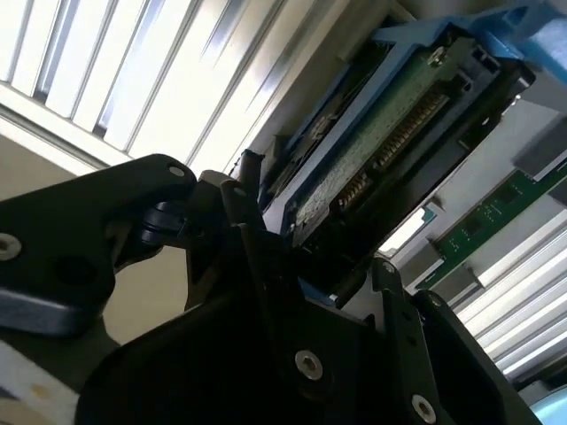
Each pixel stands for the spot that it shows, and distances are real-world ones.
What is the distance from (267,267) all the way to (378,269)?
0.155ft

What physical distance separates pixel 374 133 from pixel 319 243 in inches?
1.47

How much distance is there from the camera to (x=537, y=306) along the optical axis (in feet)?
0.96

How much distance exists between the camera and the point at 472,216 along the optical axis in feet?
0.79

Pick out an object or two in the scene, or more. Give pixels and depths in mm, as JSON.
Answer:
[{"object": "disk", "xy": [380, 141], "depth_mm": 99}]

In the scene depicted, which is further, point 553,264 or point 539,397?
point 539,397

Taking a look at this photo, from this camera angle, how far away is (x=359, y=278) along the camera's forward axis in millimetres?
115

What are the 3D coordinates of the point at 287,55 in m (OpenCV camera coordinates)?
(0.003, -0.093, 0.209)

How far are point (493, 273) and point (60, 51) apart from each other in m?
0.35

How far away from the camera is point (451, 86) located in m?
0.09

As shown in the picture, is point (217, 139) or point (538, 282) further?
point (538, 282)

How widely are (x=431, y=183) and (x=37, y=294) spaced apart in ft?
0.30

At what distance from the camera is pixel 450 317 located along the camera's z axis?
0.11 metres

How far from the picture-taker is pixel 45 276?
6.1 cm

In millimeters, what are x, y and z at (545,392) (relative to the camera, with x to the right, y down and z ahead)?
(234, 162, 309)

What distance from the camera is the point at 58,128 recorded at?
24.3cm

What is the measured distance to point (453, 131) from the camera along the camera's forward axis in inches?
3.51

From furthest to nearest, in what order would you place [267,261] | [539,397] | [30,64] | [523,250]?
[539,397], [523,250], [30,64], [267,261]
